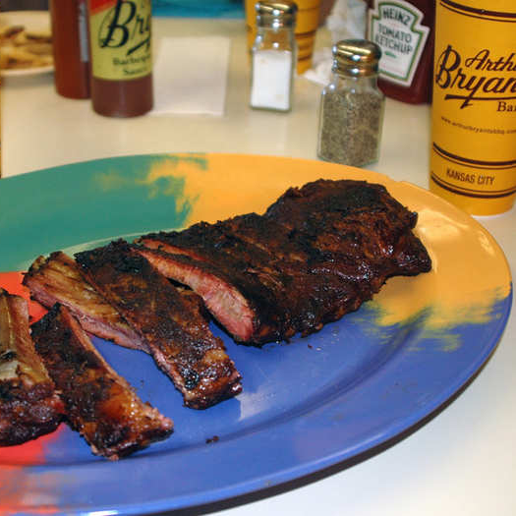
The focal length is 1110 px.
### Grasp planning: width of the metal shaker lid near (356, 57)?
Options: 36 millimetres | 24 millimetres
36 millimetres

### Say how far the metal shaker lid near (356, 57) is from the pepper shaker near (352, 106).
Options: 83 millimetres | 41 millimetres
41 millimetres

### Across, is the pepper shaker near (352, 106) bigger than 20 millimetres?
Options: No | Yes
Yes

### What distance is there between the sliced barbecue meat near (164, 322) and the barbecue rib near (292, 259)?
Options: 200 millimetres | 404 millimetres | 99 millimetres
99 millimetres

